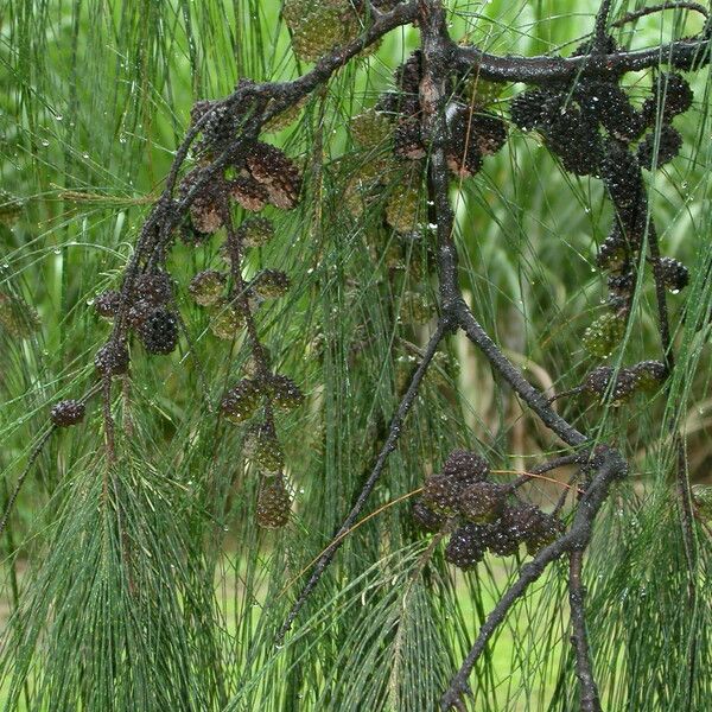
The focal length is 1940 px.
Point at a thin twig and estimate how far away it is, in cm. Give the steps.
Position in the image: (540, 564)
Endpoints: (440, 706), (621, 457)
Apparent size = sqrt((621 - 440)**2 + (706 - 457)**2) = 308 px
Real size ~ 11.5 cm
Distance from the camera = focal length * real size / apparent size = 1940 * 11.5 / 308 = 72.4 cm
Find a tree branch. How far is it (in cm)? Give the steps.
Position in the image: (372, 477)
Endpoints: (279, 641), (445, 328)
Apparent size = sqrt((445 - 279)**2 + (641 - 328)**2) = 354 px
Real size ~ 14.8 cm
Distance from the camera = focal length * real size / apparent size = 1940 * 14.8 / 354 = 81.1 cm
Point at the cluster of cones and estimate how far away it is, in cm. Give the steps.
Position in the image: (480, 513)
Endpoints: (424, 487), (547, 544)
Apparent size = sqrt((547 - 424)**2 + (544 - 487)**2) = 136 px
Real size ~ 5.3 cm
Distance from the camera = focal length * real size / apparent size = 1940 * 5.3 / 136 = 75.6 cm
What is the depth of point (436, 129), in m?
0.841
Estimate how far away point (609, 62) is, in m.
0.810
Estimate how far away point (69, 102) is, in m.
1.043
